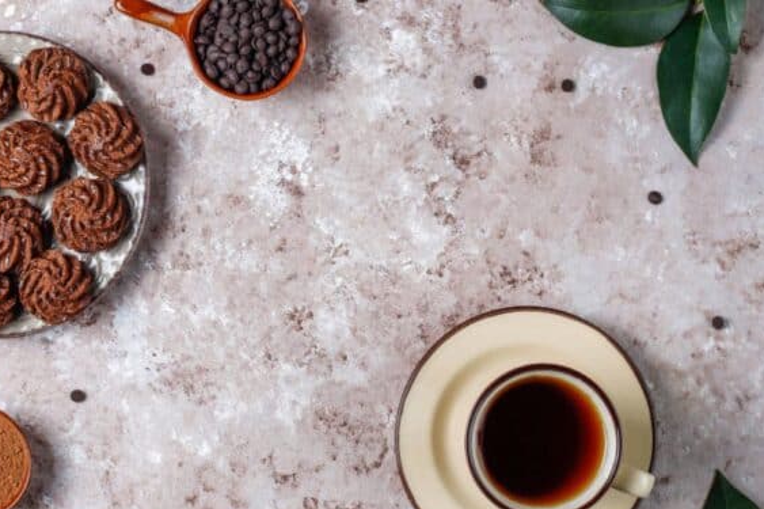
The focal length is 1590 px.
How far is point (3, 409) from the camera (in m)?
0.985
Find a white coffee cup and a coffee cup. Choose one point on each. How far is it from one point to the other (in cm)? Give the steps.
White coffee cup: at (599, 477), depth ≈ 86.1 cm
Coffee cup: at (548, 444), depth ≈ 89.3 cm
Difference across the image ≈ 2.6 cm
Depth difference = 89.3 - 86.1 = 3.2 cm
Straight-line distance = √(difference across the image² + depth difference²) = √(2.6² + 3.2²) = 4.1 cm
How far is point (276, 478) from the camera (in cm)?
97.7
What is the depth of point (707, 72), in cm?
94.7
